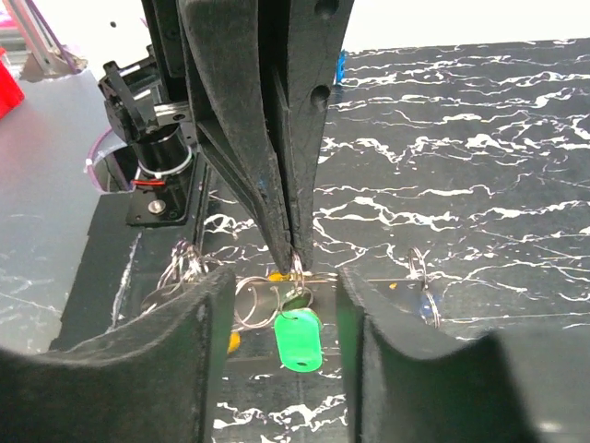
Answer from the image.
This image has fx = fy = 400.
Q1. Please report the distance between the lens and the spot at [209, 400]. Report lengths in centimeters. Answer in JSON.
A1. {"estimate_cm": 12.6}

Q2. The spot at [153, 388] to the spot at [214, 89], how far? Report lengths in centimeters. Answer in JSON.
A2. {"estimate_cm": 9.3}

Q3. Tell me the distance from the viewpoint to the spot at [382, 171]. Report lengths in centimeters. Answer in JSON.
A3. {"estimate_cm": 49.7}

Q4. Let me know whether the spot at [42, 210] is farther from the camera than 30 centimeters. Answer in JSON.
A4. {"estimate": true}

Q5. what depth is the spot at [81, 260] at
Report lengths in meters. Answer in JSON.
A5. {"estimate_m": 0.435}

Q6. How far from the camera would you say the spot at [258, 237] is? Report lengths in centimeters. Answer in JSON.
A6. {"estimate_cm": 44.1}

